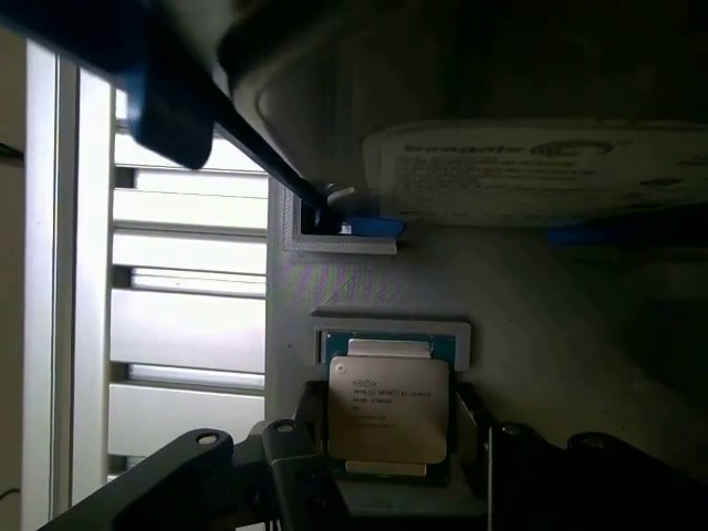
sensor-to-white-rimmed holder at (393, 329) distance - 152 mm.
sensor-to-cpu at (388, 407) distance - 148 mm.
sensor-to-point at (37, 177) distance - 169 mm.
